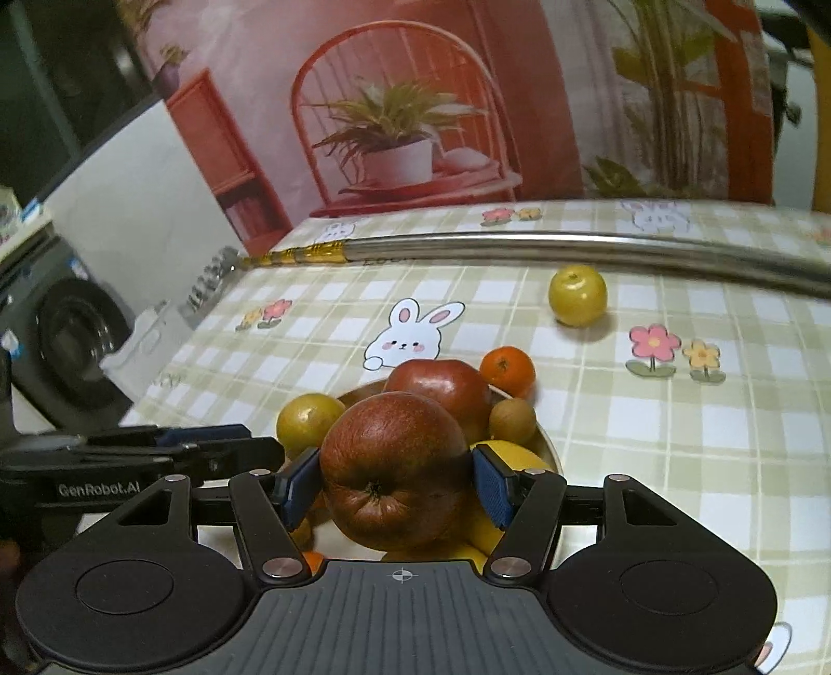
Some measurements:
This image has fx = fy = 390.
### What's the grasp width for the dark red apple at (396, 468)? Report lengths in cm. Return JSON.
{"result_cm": 5.1}

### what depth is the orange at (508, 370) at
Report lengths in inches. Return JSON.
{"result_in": 9.8}

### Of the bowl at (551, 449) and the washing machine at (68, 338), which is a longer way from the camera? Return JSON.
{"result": "washing machine"}

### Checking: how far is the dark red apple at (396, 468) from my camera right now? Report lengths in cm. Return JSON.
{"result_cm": 12.0}

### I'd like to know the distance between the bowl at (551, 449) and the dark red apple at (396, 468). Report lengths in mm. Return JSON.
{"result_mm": 112}

